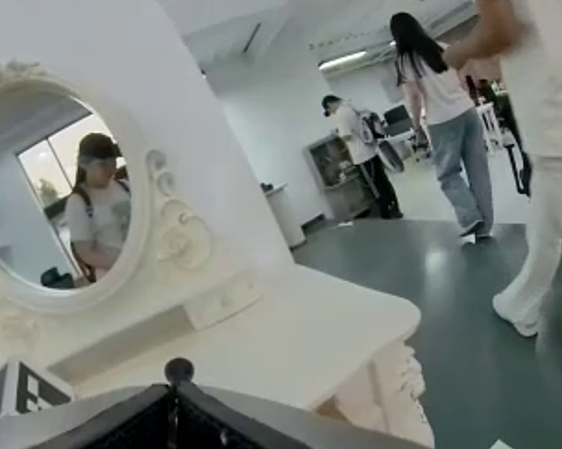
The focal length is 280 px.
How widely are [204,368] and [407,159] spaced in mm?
5296

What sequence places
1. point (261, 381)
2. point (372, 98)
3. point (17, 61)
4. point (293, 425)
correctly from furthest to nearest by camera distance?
1. point (372, 98)
2. point (17, 61)
3. point (261, 381)
4. point (293, 425)

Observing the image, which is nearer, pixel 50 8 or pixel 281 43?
pixel 50 8

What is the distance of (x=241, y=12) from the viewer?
2.265 m

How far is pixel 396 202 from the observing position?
12.367 feet

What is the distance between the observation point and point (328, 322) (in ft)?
1.488

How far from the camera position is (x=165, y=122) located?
2.097ft

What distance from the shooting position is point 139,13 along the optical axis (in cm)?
62.4

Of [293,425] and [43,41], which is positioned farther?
[43,41]

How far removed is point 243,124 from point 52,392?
377.3cm

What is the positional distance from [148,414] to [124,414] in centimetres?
1.1

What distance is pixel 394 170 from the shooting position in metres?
3.483

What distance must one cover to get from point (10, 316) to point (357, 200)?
4.079 m

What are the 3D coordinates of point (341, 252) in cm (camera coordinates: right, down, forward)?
(60.6, 27.1, 296.2)

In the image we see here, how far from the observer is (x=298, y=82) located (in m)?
4.063

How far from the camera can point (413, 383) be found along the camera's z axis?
42.4 centimetres

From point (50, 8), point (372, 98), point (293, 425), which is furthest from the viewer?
point (372, 98)

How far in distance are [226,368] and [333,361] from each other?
16.9cm

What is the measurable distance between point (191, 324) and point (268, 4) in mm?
2951

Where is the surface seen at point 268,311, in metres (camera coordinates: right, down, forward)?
(-0.018, 0.171, 0.553)

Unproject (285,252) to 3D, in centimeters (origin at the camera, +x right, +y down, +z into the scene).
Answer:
(1.4, 7.6, 79.8)

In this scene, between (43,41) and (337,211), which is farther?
(337,211)

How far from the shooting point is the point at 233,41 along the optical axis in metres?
3.163
